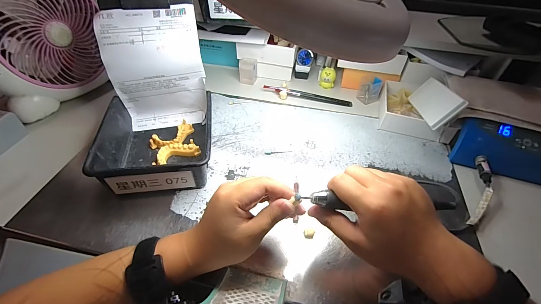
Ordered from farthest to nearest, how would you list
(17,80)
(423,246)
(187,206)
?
(17,80)
(187,206)
(423,246)

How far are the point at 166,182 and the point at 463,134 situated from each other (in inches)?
18.87

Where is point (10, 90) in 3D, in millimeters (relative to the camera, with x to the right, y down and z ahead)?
(-446, -105, 454)

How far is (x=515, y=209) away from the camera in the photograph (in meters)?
0.40

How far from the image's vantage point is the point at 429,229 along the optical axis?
0.25 m

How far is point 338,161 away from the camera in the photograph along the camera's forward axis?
0.45 m

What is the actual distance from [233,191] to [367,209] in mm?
129

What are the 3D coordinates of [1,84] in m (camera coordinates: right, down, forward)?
(-0.450, -0.113, 0.442)

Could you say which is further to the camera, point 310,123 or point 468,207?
point 310,123

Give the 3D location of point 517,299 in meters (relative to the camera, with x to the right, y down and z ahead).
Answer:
(0.216, 0.129, 0.231)

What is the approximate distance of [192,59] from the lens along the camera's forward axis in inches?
16.99

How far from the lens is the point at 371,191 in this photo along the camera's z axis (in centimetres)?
25.0

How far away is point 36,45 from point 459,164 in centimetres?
76.0

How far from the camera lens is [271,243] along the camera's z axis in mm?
350

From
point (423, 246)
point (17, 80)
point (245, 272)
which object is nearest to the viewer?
point (423, 246)

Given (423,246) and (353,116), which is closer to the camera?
(423,246)

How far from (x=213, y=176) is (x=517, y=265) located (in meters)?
0.43

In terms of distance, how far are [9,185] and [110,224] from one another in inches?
7.58

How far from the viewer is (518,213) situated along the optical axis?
1.296 feet

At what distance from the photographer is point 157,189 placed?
387mm

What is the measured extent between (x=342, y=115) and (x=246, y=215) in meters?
0.34

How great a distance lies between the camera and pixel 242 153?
1.511ft

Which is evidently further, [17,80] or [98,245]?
[17,80]
